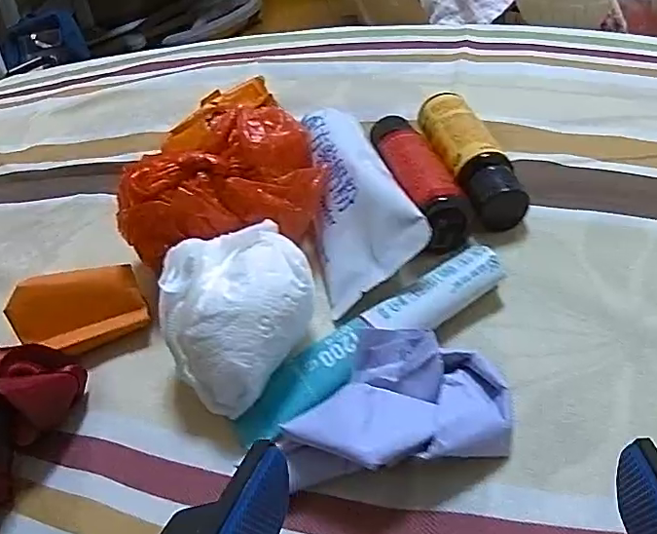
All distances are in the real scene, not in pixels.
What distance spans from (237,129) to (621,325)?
146 millimetres

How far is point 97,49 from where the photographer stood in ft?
8.03

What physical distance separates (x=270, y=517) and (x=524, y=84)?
0.26 meters

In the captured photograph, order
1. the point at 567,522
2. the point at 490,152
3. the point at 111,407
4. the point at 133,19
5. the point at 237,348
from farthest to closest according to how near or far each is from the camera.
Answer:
1. the point at 133,19
2. the point at 490,152
3. the point at 111,407
4. the point at 237,348
5. the point at 567,522

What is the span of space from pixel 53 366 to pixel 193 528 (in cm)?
12.0

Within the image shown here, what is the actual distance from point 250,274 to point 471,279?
0.07 metres

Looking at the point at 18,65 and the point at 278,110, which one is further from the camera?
the point at 18,65

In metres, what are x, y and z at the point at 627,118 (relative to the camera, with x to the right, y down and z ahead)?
(0.141, -0.074, 0.258)

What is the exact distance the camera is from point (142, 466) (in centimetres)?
16.9

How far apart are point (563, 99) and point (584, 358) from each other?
0.16m

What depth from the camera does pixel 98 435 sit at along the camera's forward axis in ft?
0.59

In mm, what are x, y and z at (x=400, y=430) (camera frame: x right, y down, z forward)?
(17, 39, 140)

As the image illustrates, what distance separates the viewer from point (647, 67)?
297 mm

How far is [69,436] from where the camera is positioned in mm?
182

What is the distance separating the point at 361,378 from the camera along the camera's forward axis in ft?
0.50

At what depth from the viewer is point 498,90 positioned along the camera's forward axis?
29.4 centimetres

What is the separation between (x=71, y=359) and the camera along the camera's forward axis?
0.20 meters

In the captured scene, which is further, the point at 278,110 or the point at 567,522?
the point at 278,110

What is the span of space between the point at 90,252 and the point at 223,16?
7.525ft

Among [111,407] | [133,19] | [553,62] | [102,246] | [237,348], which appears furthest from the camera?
[133,19]

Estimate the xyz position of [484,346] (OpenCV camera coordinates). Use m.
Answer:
(0.047, 0.024, 0.176)

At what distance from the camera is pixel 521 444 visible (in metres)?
0.15

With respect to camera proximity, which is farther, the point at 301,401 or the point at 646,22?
the point at 646,22
